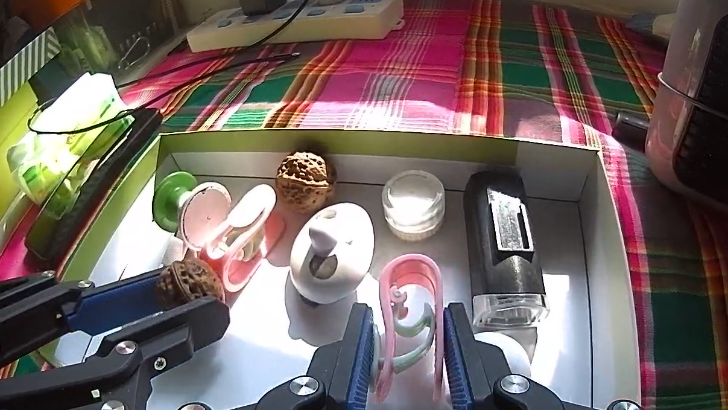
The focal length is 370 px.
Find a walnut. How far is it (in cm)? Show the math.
Position in the image: (304, 177)
Edge pixels: (291, 207), (317, 155)
Span in pixels = sqrt((317 - 291)**2 + (207 - 155)**2) = 58 px
Actual span ~ 2.7 cm
Distance from the camera = focal length * actual span / span in pixels = 370 * 2.7 / 58 = 17.2 cm
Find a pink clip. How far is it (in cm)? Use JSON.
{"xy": [411, 269], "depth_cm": 12.4}
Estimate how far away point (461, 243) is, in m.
0.16
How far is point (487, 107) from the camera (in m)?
0.23
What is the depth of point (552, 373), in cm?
12.2
